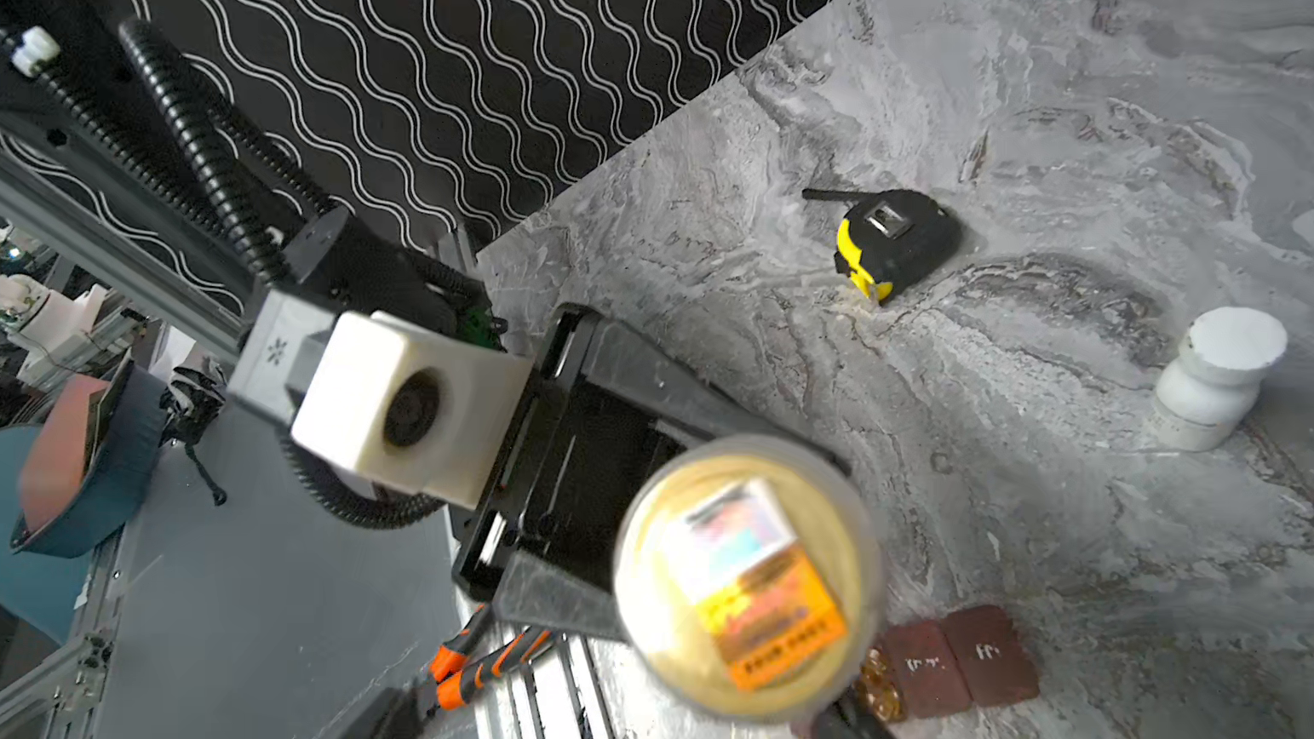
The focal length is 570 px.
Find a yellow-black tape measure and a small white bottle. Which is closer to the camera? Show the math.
Yellow-black tape measure: at (899, 232), depth ≈ 39.7 cm
Small white bottle: at (1234, 341), depth ≈ 24.7 cm
Comparison: 24.7 < 39.7
Closer: small white bottle
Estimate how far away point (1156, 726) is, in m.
0.252
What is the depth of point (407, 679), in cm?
41.8
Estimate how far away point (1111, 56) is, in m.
0.432
